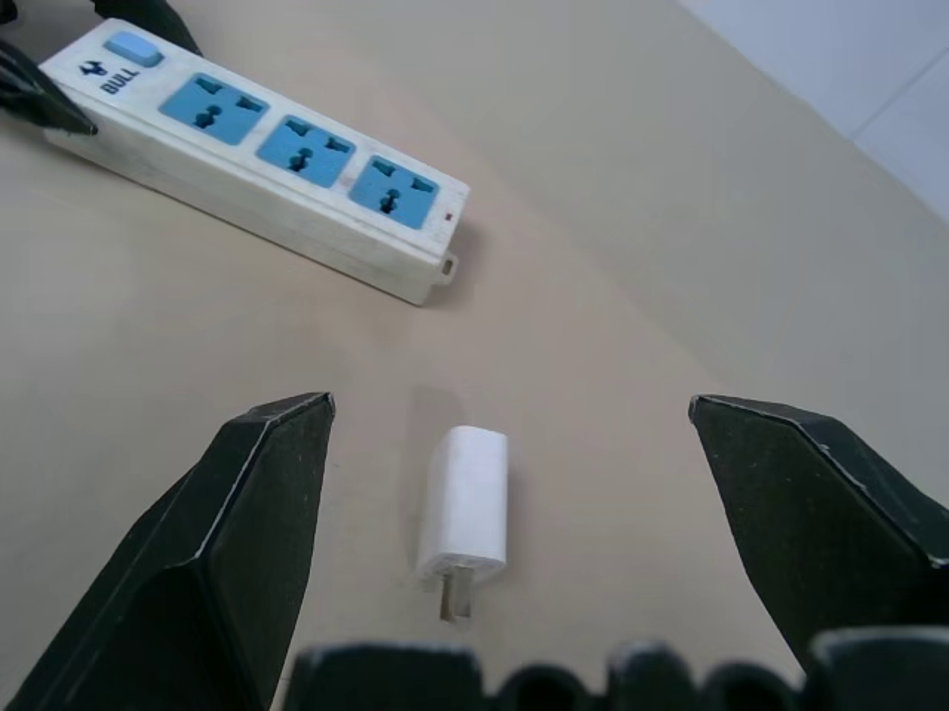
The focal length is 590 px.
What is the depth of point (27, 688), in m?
0.05
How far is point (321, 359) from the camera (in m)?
0.24
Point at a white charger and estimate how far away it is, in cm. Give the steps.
Position in the image: (469, 502)
Opposite edges: (456, 619), (473, 427)
Apparent span = sqrt((473 - 456)**2 + (619 - 427)**2) = 193 px
Actual span ~ 6.5 cm
Distance = focal length * actual span / apparent span = 590 * 6.5 / 193 = 19.9 cm
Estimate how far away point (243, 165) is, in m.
0.24
